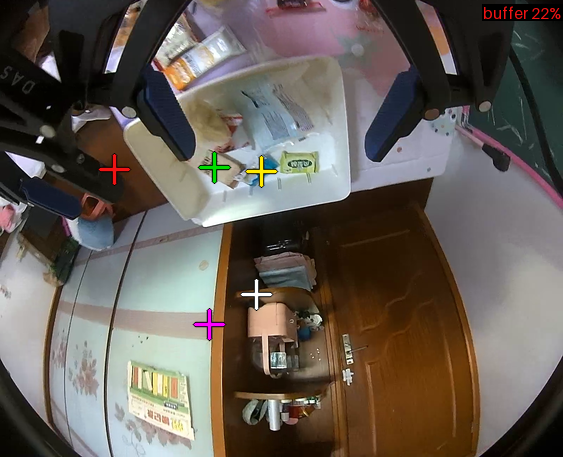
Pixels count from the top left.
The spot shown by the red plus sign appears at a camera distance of 113.4cm.
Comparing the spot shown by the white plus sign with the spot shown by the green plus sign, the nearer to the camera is the spot shown by the green plus sign.
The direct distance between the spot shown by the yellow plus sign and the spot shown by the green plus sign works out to 9.2cm.
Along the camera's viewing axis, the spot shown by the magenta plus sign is 73.9cm out.
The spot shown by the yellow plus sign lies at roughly 40.2cm from the camera.
